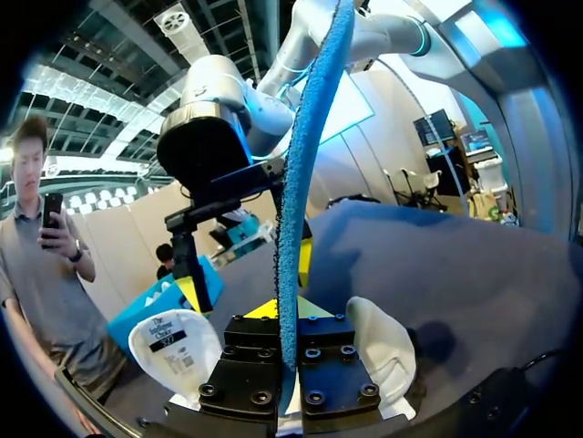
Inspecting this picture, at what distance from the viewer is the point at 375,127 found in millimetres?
1911

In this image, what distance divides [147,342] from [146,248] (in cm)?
250.2

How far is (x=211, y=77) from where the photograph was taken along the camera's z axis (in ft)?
0.600

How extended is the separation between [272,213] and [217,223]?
73.3 centimetres

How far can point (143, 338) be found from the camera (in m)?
0.095

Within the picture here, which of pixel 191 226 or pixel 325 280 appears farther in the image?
pixel 325 280

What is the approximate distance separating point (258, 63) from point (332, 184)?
4.943 m

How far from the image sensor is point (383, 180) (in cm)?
199.7

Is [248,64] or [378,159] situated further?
[248,64]

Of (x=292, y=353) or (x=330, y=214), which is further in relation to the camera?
(x=330, y=214)

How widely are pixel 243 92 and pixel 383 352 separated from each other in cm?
31.1

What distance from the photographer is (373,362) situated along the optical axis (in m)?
0.078

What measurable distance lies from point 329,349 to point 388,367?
49mm

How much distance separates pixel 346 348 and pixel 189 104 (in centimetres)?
17.3

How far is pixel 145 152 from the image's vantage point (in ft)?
15.321

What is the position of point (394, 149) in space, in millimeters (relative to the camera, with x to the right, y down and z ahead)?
(1265, -899, 1959)

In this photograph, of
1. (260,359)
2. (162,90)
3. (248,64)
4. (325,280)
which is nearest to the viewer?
(260,359)

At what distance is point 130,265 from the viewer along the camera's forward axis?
5.206ft

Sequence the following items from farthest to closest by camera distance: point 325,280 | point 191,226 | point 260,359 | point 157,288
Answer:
1. point 157,288
2. point 325,280
3. point 191,226
4. point 260,359

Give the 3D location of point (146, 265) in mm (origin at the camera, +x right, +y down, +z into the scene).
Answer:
(-1733, 508, 1810)

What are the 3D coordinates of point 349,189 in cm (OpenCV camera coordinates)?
(67.2, -39.0, 209.6)

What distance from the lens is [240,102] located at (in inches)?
7.43

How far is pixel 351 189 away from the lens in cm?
209.3
